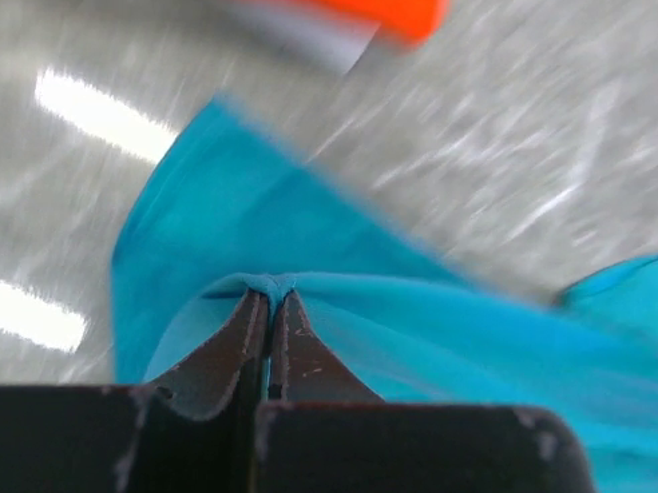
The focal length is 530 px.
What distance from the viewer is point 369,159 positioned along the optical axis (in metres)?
0.369

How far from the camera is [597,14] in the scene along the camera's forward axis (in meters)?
0.429

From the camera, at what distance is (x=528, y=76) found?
0.411 meters

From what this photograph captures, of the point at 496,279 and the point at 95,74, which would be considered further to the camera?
the point at 496,279

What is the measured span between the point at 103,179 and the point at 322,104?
150 millimetres

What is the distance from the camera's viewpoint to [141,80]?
309mm

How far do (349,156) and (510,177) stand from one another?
136mm

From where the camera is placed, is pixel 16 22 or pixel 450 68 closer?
pixel 16 22

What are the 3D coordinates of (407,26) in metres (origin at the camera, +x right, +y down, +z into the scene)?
(0.042, -0.118, 0.280)

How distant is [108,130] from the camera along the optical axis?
0.305m

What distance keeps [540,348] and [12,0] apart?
16.72 inches

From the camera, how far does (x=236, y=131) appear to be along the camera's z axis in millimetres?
332

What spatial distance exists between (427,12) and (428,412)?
0.945 feet

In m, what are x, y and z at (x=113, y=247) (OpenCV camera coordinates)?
(-0.132, 0.001, 0.313)

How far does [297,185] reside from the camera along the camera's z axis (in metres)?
0.347

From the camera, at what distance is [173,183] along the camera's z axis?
320 millimetres

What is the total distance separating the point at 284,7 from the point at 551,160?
254mm

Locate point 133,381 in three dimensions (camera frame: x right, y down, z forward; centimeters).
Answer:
(-12.2, 8.4, 32.1)

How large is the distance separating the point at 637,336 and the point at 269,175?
1.166 ft

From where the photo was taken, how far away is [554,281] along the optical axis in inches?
17.35

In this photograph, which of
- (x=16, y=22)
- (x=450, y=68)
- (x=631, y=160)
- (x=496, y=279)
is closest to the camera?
(x=16, y=22)

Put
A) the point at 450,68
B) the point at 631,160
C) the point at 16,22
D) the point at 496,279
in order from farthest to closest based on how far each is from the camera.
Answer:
the point at 631,160 > the point at 496,279 > the point at 450,68 > the point at 16,22

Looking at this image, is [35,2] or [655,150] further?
[655,150]
